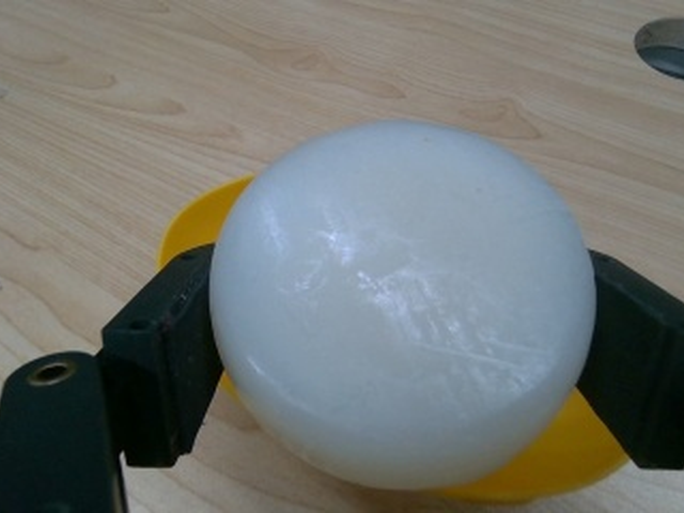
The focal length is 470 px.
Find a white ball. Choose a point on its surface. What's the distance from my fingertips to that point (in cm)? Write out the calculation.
Where the fingertips would meet: pixel (386, 292), depth ≈ 11.2 cm
White ball: pixel (405, 293), depth ≈ 7.1 cm
Forward = object depth − fingertip depth = 7.1 − 11.2 = -4.1 cm
Right of the fingertips ≈ 0.0 cm
Down from the fingertips ≈ -0.3 cm
Total distance = √(forward² + right² + down²) = √((-4.1)² + 0.0² + (-0.3)²) = 4.1 cm
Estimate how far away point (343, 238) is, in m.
0.074
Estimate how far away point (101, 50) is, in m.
0.267
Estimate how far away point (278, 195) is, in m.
0.079
